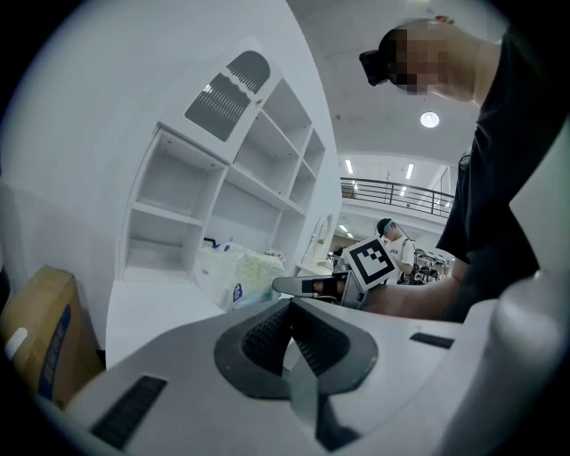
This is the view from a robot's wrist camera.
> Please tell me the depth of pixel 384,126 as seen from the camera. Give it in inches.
around 129 inches
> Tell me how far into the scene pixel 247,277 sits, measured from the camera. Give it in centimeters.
around 18 centimeters
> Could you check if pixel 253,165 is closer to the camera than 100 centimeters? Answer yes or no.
yes
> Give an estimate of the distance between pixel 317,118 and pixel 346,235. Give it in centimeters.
around 522 centimeters
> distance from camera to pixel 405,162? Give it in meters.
around 3.63 meters
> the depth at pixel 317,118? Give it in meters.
around 1.24 meters
